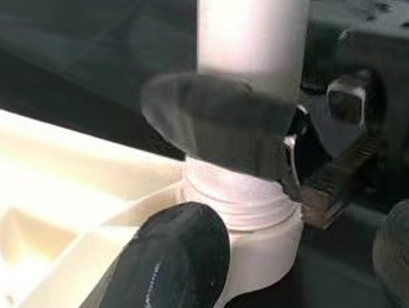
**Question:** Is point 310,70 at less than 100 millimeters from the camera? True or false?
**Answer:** False.

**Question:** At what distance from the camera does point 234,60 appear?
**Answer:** Around 156 millimeters.

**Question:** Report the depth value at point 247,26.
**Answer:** Around 151 millimeters.

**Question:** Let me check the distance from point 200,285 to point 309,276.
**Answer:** Around 170 millimeters.

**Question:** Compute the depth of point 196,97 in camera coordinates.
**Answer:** Around 152 millimeters.

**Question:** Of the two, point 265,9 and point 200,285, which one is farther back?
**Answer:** Point 265,9.

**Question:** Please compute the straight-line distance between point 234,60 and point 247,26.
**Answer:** Around 10 millimeters.

